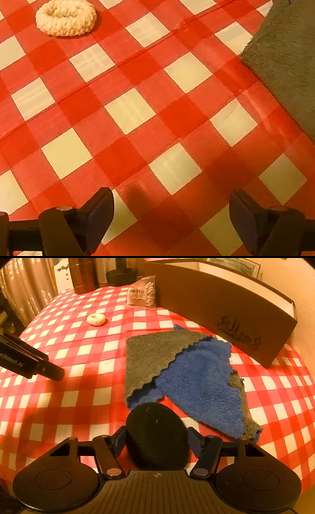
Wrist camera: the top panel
the spot at (x=249, y=221) depth (from camera):
11.1 centimeters
more distant of the spot at (x=241, y=201) / the spot at (x=256, y=44):
The spot at (x=256, y=44)
d(the spot at (x=241, y=201), the spot at (x=256, y=44)):
13.7 centimeters
camera range to the spot at (x=297, y=81):
21.0 centimeters
sensor-to-spot at (x=247, y=80) distance:
23.1 centimeters
far object the spot at (x=256, y=22) vs the spot at (x=31, y=195):
The spot at (x=256, y=22)
